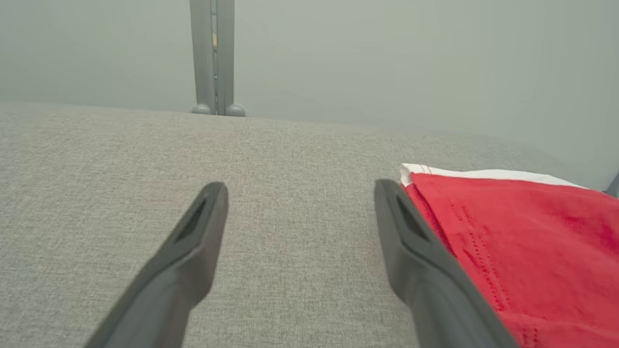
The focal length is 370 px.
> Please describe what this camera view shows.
Two dark gripper fingers reach over a flat grey surface with a woven, fabric-like texture. Red fabric with a white edge lies on the right side. Behind the surface is a plain pale backdrop with a grey vertical post in front of it.
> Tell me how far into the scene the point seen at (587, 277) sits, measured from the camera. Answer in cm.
18
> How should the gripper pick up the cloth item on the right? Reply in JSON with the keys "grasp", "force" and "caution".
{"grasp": "pinch a fold or edge of the fabric between the fingers", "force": "gentle but firm enough to stop it slipping", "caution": "lift slowly so it does not snag or drag"}
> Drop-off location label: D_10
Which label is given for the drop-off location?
D_10
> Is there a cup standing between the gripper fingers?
No, there is no cup there.
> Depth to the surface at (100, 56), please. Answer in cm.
65
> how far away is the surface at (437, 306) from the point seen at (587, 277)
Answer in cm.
16
